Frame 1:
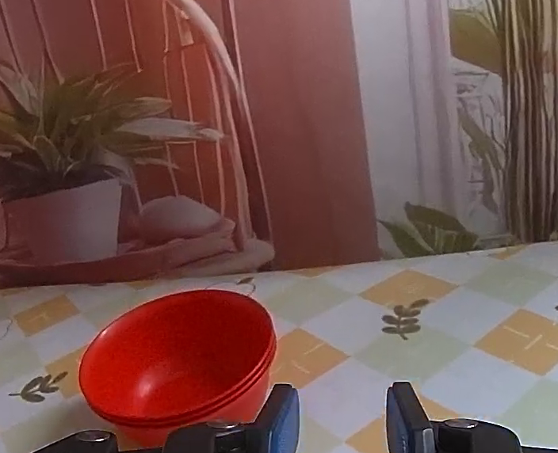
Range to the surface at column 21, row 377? Depth: 435mm.
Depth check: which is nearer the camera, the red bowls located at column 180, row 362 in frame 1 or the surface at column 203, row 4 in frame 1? The red bowls located at column 180, row 362 in frame 1 is closer to the camera.
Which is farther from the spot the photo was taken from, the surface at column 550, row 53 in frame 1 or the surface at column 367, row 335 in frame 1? That would be the surface at column 550, row 53 in frame 1.
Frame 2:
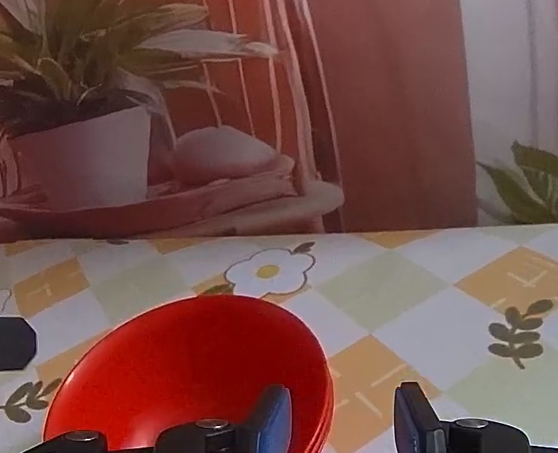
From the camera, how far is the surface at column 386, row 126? Roughly 473mm from the viewpoint.
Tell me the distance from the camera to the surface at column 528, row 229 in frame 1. Depth: 622mm.
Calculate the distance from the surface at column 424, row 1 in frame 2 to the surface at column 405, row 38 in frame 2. roughly 33mm
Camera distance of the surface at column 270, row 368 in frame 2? Estimated at 244mm.
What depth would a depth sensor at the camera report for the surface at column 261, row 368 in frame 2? Close to 250mm.
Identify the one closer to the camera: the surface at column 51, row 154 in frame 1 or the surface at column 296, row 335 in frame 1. The surface at column 296, row 335 in frame 1 is the nearer one.
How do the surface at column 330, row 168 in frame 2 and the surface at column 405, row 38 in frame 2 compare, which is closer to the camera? The nearer one is the surface at column 405, row 38 in frame 2.
